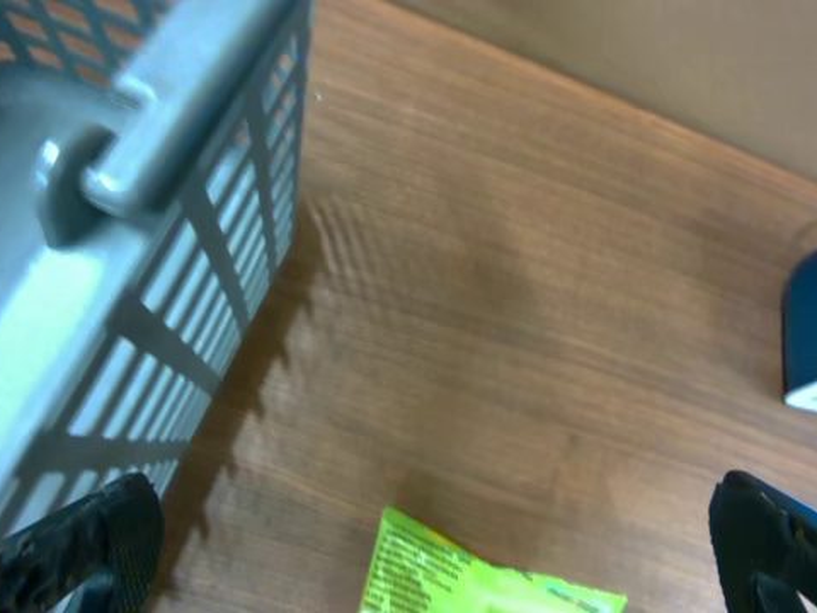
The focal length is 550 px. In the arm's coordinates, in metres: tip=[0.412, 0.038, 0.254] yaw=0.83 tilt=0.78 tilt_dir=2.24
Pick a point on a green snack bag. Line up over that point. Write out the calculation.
Green snack bag: at (428, 578)
Going straight down, the gripper lands at: (370, 490)
Offset right in the image ≈ 0.033 m
Offset up in the image ≈ -0.046 m
Image right, in the arm's axes = (cos(yaw), sin(yaw)) = (cos(0.83), sin(0.83)) = (0.675, 0.738)
Image up, in the arm's axes = (-sin(yaw), cos(yaw)) = (-0.738, 0.675)
Move = offset right × image right + offset up × image up = 0.033 × (0.675, 0.738) + (-0.046) × (-0.738, 0.675) = (0.056, -0.007) m
Target = tip + move = (0.412, 0.038) + (0.056, -0.007) = (0.468, 0.031) m
Distance to move = √(0.056² + (-0.007)²) = 0.056 m
Already lined up (within 0.02 m)? 0.056 ≥ 0.02, so no
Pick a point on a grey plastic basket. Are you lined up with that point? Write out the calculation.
Grey plastic basket: at (94, 184)
Going straight down, the gripper lands at: (370, 490)
Offset right in the image ≈ -0.072 m
Offset up in the image ≈ 0.063 m
Image right, in the arm's axes = (cos(yaw), sin(yaw)) = (cos(0.83), sin(0.83)) = (0.675, 0.738)
Image up, in the arm's axes = (-sin(yaw), cos(yaw)) = (-0.738, 0.675)
Move = offset right × image right + offset up × image up = -0.072 × (0.675, 0.738) + 0.063 × (-0.738, 0.675) = (-0.095, -0.011) m
Target = tip + move = (0.412, 0.038) + (-0.095, -0.011) = (0.317, 0.027) m
Distance to move = √((-0.095)² + (-0.011)²) = 0.096 m
Lined up (within 0.02 m)? 0.096 ≥ 0.02, so no
